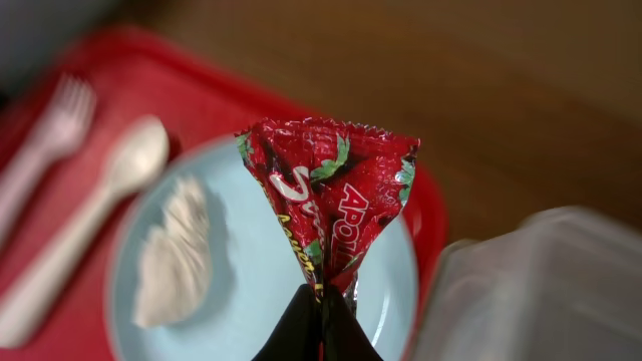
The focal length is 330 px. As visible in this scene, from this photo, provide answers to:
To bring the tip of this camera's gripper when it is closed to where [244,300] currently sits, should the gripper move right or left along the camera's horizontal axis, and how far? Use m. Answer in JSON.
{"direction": "left", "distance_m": 0.047}

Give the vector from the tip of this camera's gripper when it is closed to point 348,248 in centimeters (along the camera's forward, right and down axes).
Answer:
(-0.6, 0.9, -1.6)

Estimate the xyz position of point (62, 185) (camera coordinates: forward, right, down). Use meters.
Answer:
(0.218, -0.173, 0.004)

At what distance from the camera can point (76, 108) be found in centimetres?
22.9

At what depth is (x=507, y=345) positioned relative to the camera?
0.22m

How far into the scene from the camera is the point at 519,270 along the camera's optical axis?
0.769ft

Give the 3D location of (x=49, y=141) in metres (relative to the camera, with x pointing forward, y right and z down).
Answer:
(0.220, -0.183, -0.026)

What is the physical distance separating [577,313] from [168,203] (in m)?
0.30

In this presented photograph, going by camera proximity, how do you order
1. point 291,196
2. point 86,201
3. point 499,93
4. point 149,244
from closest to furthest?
point 291,196, point 149,244, point 86,201, point 499,93

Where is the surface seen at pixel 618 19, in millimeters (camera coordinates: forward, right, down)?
(336, 312, -166)

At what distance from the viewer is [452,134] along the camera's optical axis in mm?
270

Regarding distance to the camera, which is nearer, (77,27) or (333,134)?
(333,134)

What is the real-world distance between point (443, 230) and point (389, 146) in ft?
0.54

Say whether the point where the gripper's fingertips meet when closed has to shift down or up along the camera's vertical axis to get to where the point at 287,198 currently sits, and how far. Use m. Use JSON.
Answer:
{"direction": "up", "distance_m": 0.030}

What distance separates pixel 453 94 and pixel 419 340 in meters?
0.20

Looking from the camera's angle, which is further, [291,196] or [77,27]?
[77,27]

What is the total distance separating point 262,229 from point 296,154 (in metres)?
0.14

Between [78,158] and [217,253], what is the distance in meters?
0.12

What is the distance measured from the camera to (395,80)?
279mm

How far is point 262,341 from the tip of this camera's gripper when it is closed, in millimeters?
133

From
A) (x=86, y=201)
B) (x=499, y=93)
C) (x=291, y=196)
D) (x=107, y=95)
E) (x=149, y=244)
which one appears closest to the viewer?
(x=291, y=196)

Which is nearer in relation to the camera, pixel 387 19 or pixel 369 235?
pixel 369 235

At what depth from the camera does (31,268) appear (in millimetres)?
201

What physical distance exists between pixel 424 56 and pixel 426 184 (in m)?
0.12

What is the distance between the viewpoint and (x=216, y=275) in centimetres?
21.3

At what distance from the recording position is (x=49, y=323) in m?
0.20

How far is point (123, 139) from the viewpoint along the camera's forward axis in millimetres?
231
